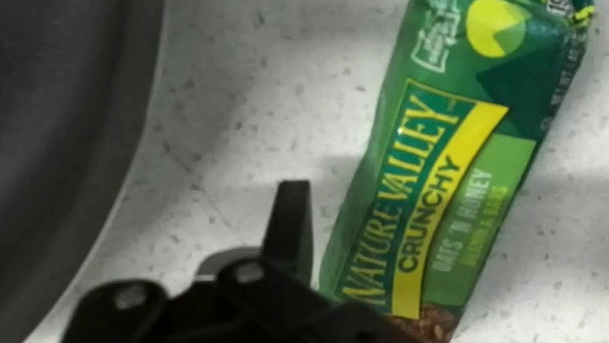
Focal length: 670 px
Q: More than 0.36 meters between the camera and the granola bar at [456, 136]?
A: no
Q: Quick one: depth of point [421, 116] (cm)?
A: 15.3 centimeters
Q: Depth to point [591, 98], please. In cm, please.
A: 17.6 centimeters
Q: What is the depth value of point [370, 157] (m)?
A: 0.170 meters
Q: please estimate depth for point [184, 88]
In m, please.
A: 0.177 meters
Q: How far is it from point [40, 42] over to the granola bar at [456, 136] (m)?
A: 0.100 meters
